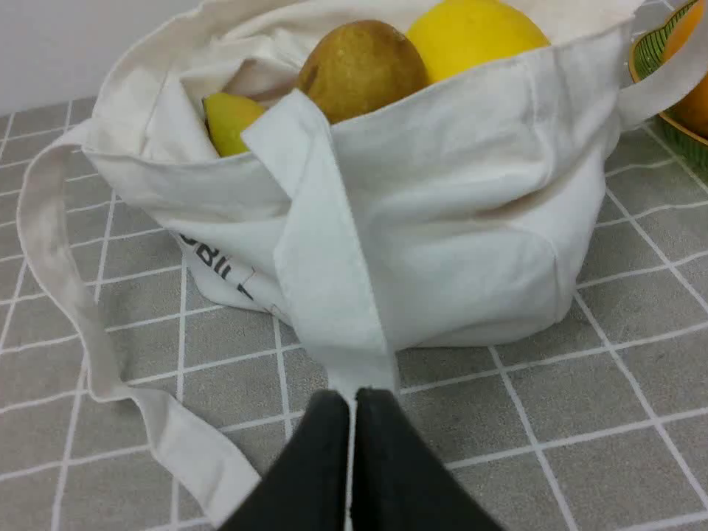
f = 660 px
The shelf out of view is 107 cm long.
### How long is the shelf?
107 cm

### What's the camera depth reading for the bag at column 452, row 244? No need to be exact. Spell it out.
Twenty-three centimetres

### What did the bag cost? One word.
Unknown

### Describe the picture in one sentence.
A white cloth bag holding several fruits sits on a grey surface with a white grid pattern, with dark gripper fingers at the bottom and part of a green bowl or plate at the right edge.

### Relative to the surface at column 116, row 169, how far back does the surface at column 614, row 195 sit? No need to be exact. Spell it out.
Eleven centimetres

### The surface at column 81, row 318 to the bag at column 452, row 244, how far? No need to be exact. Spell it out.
Seventeen centimetres

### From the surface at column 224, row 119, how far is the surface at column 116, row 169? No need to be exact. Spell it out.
Five centimetres

